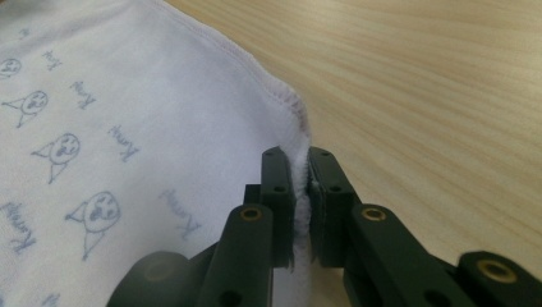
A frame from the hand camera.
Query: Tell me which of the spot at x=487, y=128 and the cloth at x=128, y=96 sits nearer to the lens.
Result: The spot at x=487, y=128
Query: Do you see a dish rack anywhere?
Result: No
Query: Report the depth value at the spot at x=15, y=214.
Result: 0.128 meters
